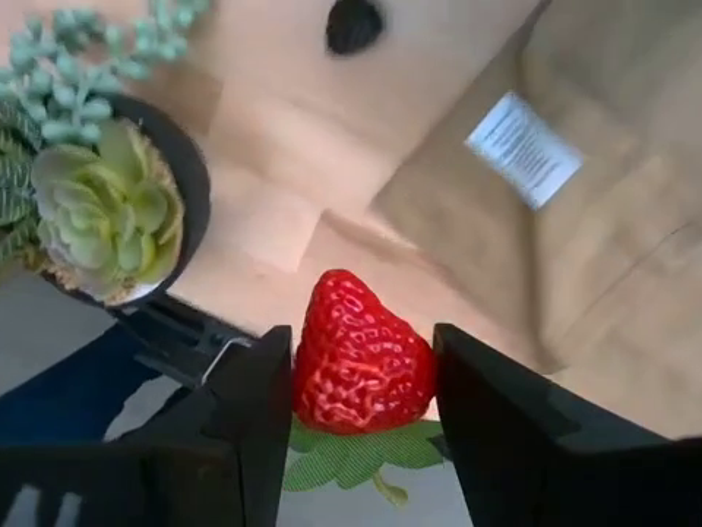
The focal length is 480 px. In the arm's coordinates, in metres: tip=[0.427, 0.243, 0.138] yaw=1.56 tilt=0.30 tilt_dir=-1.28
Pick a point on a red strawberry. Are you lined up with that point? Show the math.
Red strawberry: at (364, 359)
Spot straight below the gripper: (369, 345)
Error right in the picture ≈ 0.001 m
Error up in the picture ≈ 0.006 m, ignoring height (the point only appears below the landing spot because of the viewpoint)
Picture right, in the arm's axes = (cos(yaw), sin(yaw)) = (cos(1.56), sin(1.56)) = (0.011, 1.000)
Picture up, in the arm's axes = (-sin(yaw), cos(yaw)) = (-1.000, 0.011)
Move = error right * picture right + error up * picture up = 0.001 * (0.011, 1.000) + 0.006 * (-1.000, 0.011) = (-0.006, 0.001) m
Goal = tip + move = (0.427, 0.243) + (-0.006, 0.001) = (0.421, 0.244) m
Distance to move = sqrt((-0.006)^2 + 0.001^2) = 0.006 m
Lined up (within 0.02 m)? 0.006 < 0.02, so yes
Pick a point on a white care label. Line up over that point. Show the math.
White care label: at (514, 139)
Spot straight below the gripper: (369, 345)
Error right in the picture ≈ 0.036 m
Error up in the picture ≈ 0.024 m
Picture right, in the arm's axes = (cos(yaw), sin(yaw)) = (cos(1.56), sin(1.56)) = (0.011, 1.000)
Picture up, in the arm's axes = (-sin(yaw), cos(yaw)) = (-1.000, 0.011)
Move = error right * picture right + error up * picture up = 0.036 * (0.011, 1.000) + 0.024 * (-1.000, 0.011) = (-0.024, 0.036) m
Goal = tip + move = (0.427, 0.243) + (-0.024, 0.036) = (0.403, 0.279) m
Distance to move = sqrt((-0.024)^2 + 0.036^2) = 0.043 m
Lined up already (within 0.02 m)? 0.043 >= 0.02, so no
